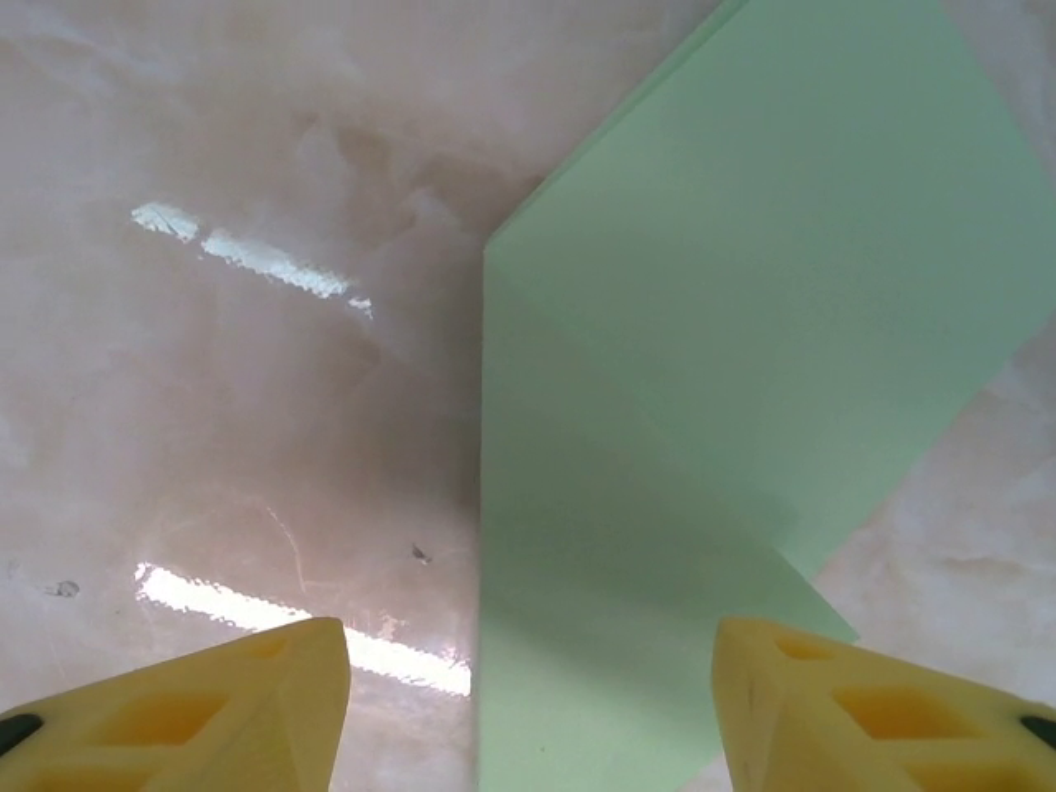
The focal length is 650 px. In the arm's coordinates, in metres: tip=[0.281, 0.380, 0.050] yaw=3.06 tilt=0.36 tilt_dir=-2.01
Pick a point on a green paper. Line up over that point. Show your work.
Green paper: at (761, 289)
Where the gripper would land: (523, 613)
Gap right in the picture ≈ 0.038 m
Gap up in the picture ≈ 0.051 m
Picture right, in the arm's axes = (cos(yaw), sin(yaw)) = (cos(3.06), sin(3.06)) = (-0.997, 0.082)
Picture up, in the arm's axes = (-sin(yaw), cos(yaw)) = (-0.082, -0.997)
Move = gap right * picture right + gap up * picture up = 0.038 * (-0.997, 0.082) + 0.051 * (-0.082, -0.997) = (-0.042, -0.048) m
Target = tip + move = (0.281, 0.380) + (-0.042, -0.048) = (0.239, 0.332) m
Length of the move = sqrt((-0.042)^2 + (-0.048)^2) = 0.064 m
Lined up before the move (within 0.02 m)? 0.064 >= 0.02, so no
